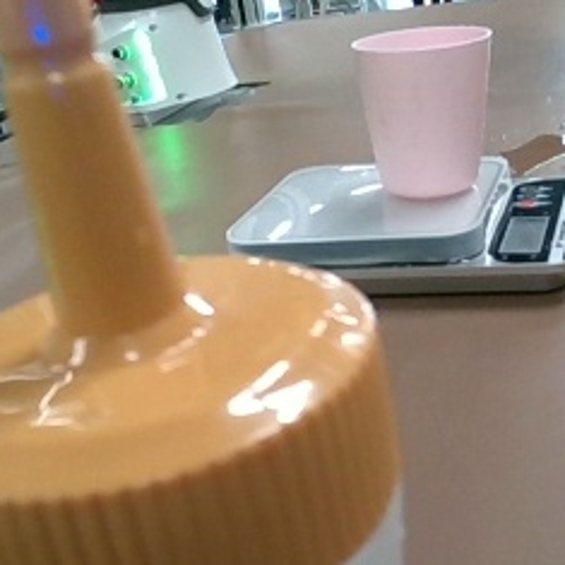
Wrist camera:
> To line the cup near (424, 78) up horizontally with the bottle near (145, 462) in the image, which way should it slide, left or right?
left
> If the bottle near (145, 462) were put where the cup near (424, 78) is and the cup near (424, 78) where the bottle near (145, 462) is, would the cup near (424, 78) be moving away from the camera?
no
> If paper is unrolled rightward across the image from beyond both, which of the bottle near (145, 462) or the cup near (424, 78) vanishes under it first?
the bottle
